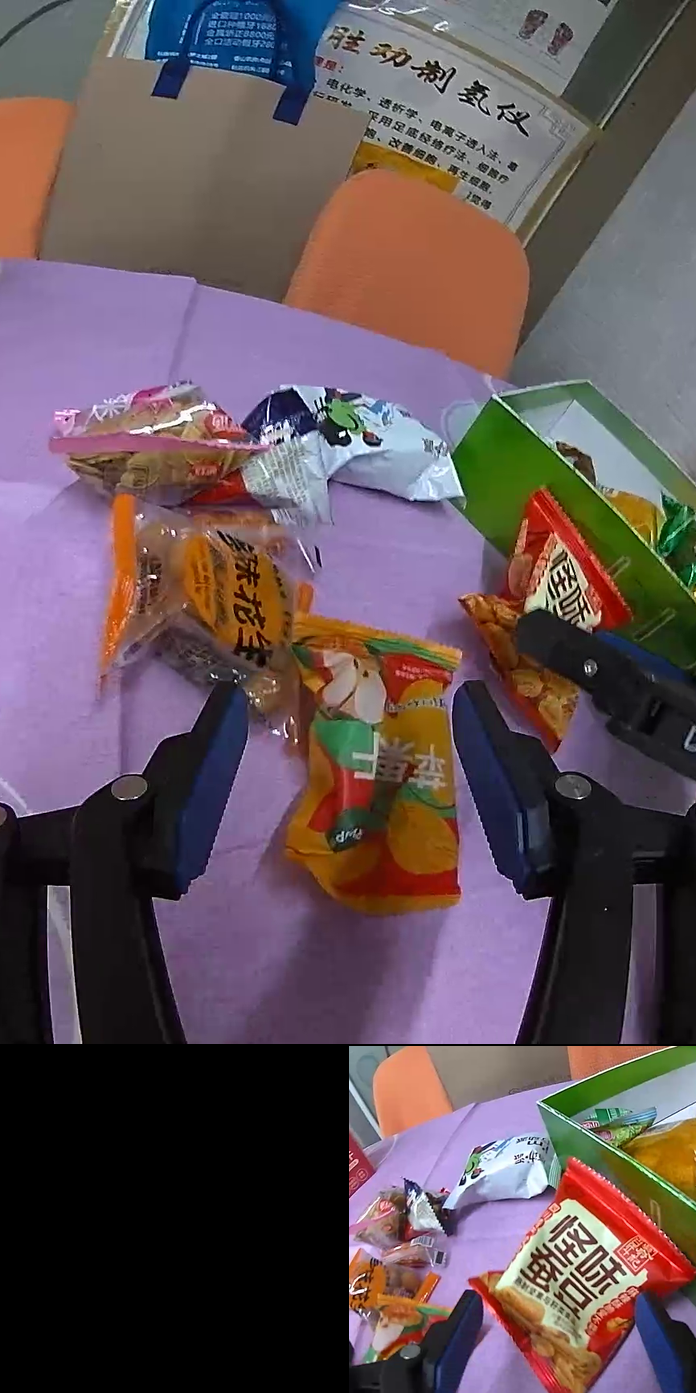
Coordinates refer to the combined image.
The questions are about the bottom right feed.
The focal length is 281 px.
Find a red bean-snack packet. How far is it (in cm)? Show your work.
Location: (584, 1279)
Opposite edges: (524, 1238), (628, 1334)
Size in the image = sqrt((628 - 524)^2 + (1334 - 1238)^2) = 142 px
Real size ≈ 6.7 cm
Depth = focal length * real size / size in the image = 281 * 6.7 / 142 = 13.3 cm
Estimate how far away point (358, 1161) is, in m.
0.343
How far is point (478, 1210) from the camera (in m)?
0.227
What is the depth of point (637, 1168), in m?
0.106
